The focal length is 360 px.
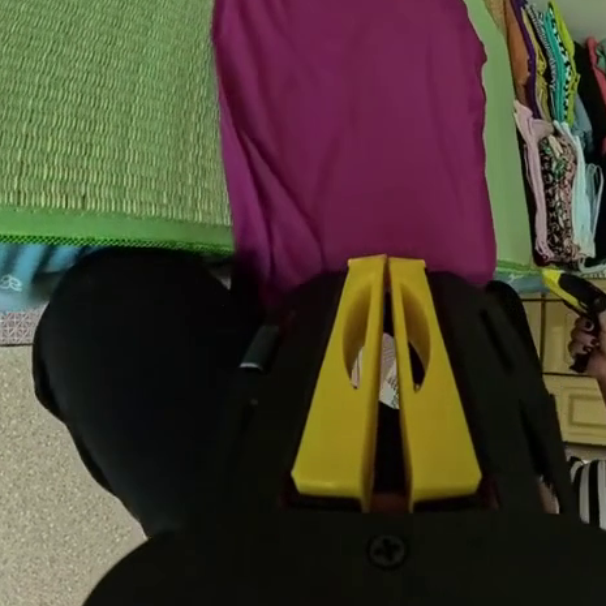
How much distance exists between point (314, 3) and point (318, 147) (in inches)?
7.76

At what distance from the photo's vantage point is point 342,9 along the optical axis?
1.264 feet

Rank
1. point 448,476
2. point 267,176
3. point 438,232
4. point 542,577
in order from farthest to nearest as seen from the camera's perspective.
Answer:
point 438,232 → point 267,176 → point 448,476 → point 542,577

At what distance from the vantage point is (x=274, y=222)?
0.34 metres

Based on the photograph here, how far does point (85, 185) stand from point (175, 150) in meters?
0.09

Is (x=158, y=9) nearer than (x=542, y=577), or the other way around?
(x=542, y=577)

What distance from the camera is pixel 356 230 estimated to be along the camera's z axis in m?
0.41

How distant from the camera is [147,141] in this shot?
0.25 m

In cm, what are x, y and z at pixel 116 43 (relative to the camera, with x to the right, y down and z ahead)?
(-15.0, -18.2, 21.5)

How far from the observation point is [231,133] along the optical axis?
0.31m

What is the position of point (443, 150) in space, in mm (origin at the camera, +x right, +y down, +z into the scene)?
(227, -256, 543)

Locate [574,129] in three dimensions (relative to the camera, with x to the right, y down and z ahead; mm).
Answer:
(1053, -696, 1073)

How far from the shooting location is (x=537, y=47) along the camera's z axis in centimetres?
84.8

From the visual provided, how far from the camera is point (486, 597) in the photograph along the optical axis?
0.128ft

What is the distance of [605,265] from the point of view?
1.14 meters

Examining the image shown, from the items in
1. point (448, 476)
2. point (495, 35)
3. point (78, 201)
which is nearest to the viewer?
point (448, 476)

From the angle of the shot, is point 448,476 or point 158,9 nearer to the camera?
point 448,476

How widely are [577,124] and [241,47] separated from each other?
1491 mm

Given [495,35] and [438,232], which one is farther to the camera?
[495,35]

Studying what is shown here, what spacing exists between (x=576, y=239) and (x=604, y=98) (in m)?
0.80

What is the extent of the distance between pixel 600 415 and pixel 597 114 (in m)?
1.47

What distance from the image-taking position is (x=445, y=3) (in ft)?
1.86

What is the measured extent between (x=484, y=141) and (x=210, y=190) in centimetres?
60.4
